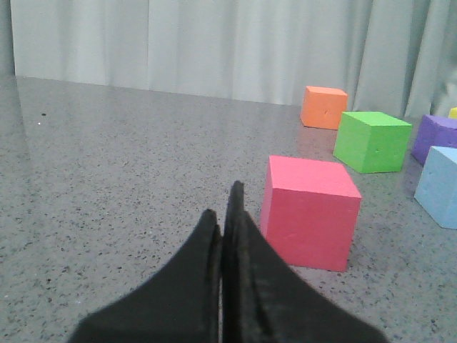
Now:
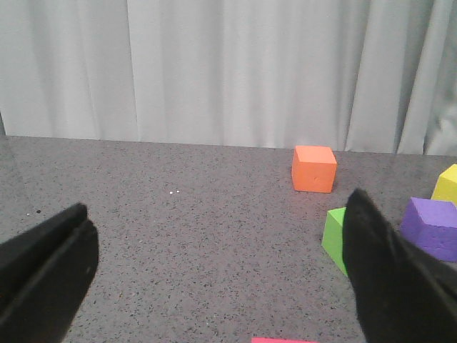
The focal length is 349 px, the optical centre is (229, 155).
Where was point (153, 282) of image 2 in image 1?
[160, 160]
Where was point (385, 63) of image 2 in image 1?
[395, 18]
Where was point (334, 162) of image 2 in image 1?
[345, 94]
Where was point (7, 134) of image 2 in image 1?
[16, 75]
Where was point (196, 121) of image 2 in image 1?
[206, 71]
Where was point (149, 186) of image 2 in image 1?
[157, 112]
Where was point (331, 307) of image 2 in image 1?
hidden
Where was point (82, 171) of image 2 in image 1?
[90, 99]
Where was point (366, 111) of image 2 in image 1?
[375, 68]
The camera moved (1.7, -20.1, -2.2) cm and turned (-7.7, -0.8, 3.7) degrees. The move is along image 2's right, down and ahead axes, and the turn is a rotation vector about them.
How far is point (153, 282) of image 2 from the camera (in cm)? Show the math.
In image 1: (160, 160)
Lens distortion: small
With the camera's turn undone = (160, 160) rotated by (7.7, 0.8, -3.7) degrees = (164, 117)
Parallax in y = 117 - 282 = -165 px
Pixels from centre = 117 - 155 = -38 px
Depth = (focal length × move down - pixels from centre × move ahead) / parallax = (349 × (-20.1) - (-38) × (-2.2)) / (-165) = (-7014.9 - 83.6) / (-165) = -7098.5 / (-165) = 43.0 cm
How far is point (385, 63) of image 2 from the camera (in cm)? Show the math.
In image 1: (395, 18)
Lens distortion: small
With the camera's turn undone = (395, 18) rotated by (7.7, 0.8, -3.7) degrees = (401, -52)
Parallax in y = -52 - 63 = -115 px
Pixels from centre = -52 - 155 = -207 px
Depth = (focal length × move down - pixels from centre × move ahead) / parallax = (349 × (-20.1) - (-207) × (-2.2)) / (-115) = (-7014.9 - 455.4) / (-115) = -7470.3 / (-115) = 65.0 cm
